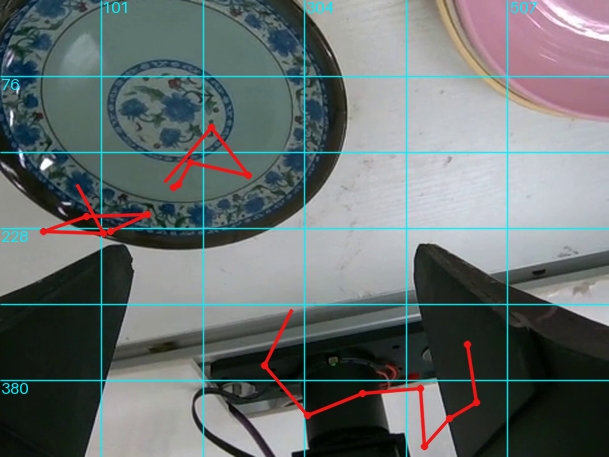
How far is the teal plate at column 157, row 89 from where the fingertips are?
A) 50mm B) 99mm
B
